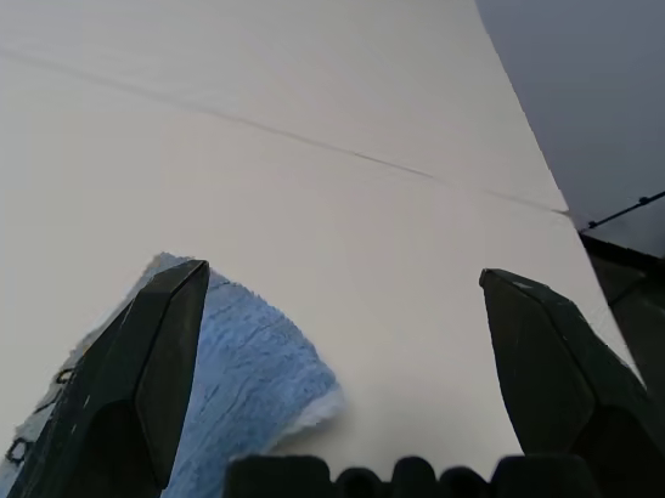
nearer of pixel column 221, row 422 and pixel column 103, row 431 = Pixel column 103, row 431.
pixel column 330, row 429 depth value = 222mm.
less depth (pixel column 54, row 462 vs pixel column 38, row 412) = Pixel column 54, row 462.
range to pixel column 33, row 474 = 60mm.
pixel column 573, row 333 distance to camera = 91mm.
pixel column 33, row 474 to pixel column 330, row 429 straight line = 174mm.
